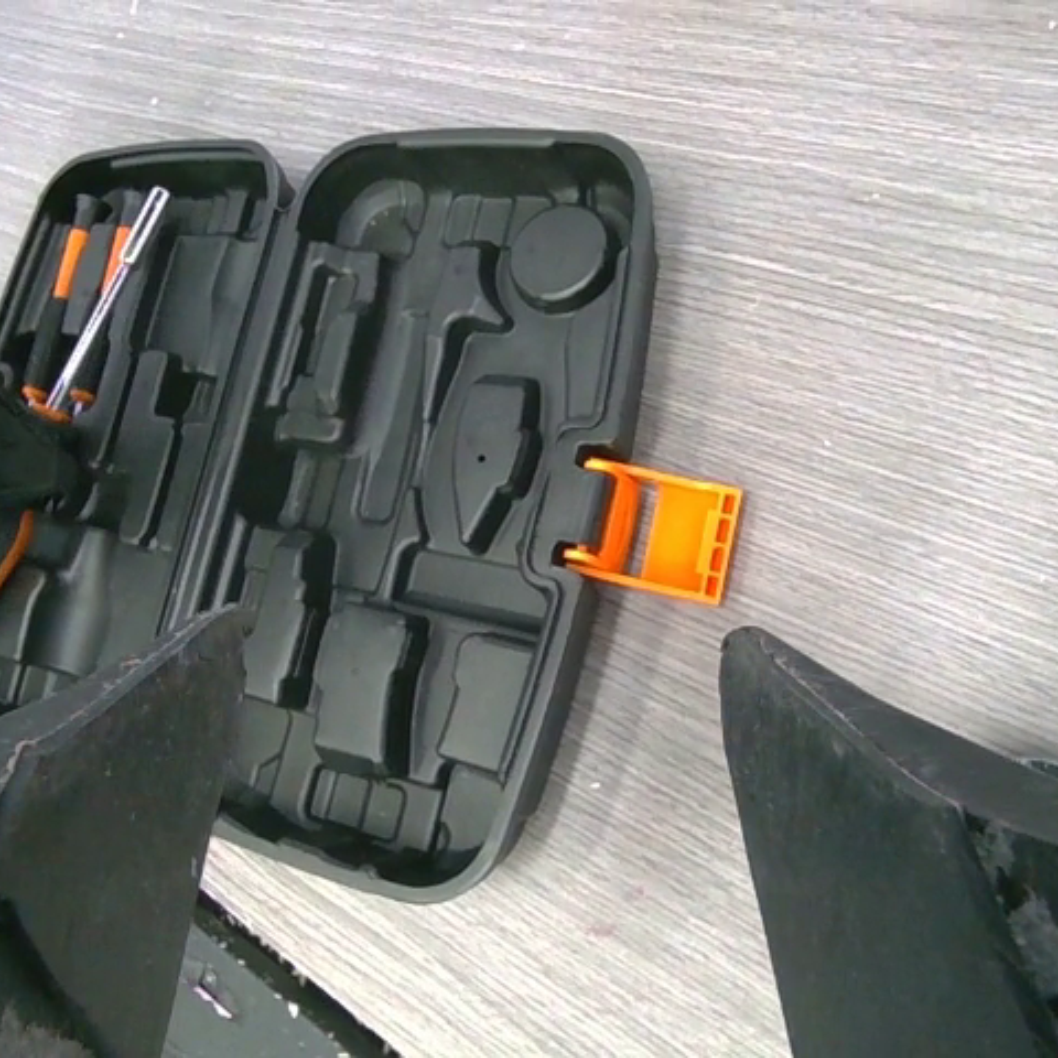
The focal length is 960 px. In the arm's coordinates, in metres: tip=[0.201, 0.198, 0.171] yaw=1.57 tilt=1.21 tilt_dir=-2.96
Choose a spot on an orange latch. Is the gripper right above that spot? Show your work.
Orange latch: pixel (695, 505)
Where the gripper would land: (715, 721)
Error right in the picture ≈ 0.000 m
Error up in the picture ≈ 0.064 m
Picture right, in the arm's axes = (cos(yaw), sin(yaw)) = (cos(1.57), sin(1.57)) = (0.001, 1.000)
Picture up, in the arm's axes = (-sin(yaw), cos(yaw)) = (-1.000, 0.001)
Move = error right × picture right + error up × picture up = 0.000 × (0.001, 1.000) + 0.064 × (-1.000, 0.001) = (-0.064, 0.000) m
New position = tip + move = (0.201, 0.198) + (-0.064, 0.000) = (0.137, 0.198) m
Length of the move = √((-0.064)² + 0.000²) = 0.064 m
Lined up (within 0.02 m)? 0.064 ≥ 0.02, so no
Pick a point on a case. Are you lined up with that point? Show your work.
Case: pixel (378, 351)
Where the gripper would land: (715, 721)
Error right in the picture ≈ -0.110 m
Error up in the picture ≈ 0.136 m
Picture right, in the arm's axes = (cos(yaw), sin(yaw)) = (cos(1.57), sin(1.57)) = (0.001, 1.000)
Picture up, in the arm's axes = (-sin(yaw), cos(yaw)) = (-1.000, 0.001)
Move = error right × picture right + error up × picture up = -0.110 × (0.001, 1.000) + 0.136 × (-1.000, 0.001) = (-0.136, -0.110) m
New position = tip + move = (0.201, 0.198) + (-0.136, -0.110) = (0.065, 0.088) m
Length of the move = √((-0.136)² + (-0.110)²) = 0.175 m
Lined up (within 0.02 m)? 0.175 ≥ 0.02, so no
